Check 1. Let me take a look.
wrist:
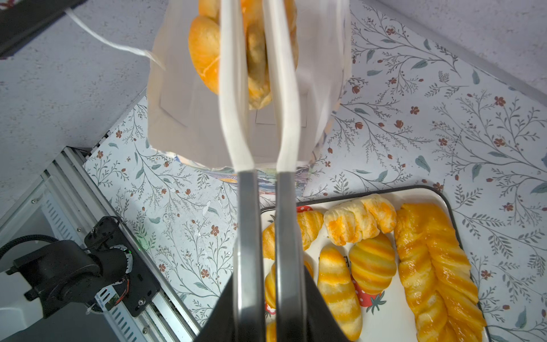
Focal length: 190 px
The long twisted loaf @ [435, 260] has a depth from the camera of 30.1 centimeters.
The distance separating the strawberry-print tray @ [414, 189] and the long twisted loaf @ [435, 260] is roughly 10.6 centimeters.
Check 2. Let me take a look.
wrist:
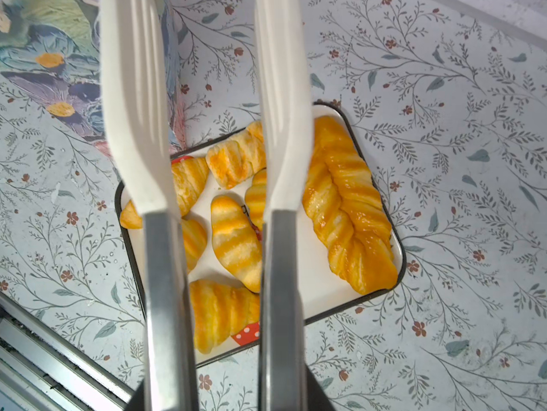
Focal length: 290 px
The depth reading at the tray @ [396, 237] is 41.3 centimeters.
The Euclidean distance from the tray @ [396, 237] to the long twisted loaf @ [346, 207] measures 7.9 centimeters.
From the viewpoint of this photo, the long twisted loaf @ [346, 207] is 40.0 centimeters away.
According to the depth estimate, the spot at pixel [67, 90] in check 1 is 41.7 centimeters from the camera.
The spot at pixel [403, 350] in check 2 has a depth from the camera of 40.7 centimeters.
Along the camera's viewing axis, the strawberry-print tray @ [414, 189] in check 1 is 33.6 centimeters out.
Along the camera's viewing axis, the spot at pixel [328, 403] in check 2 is 6.4 centimeters out.
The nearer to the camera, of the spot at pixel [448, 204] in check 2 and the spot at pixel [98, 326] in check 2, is the spot at pixel [98, 326] in check 2.
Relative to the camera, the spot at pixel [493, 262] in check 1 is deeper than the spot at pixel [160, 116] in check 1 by 16.6 centimeters.
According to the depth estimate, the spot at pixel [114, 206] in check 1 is 43.1 centimeters from the camera.
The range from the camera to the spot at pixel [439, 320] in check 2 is 41.9 centimeters.
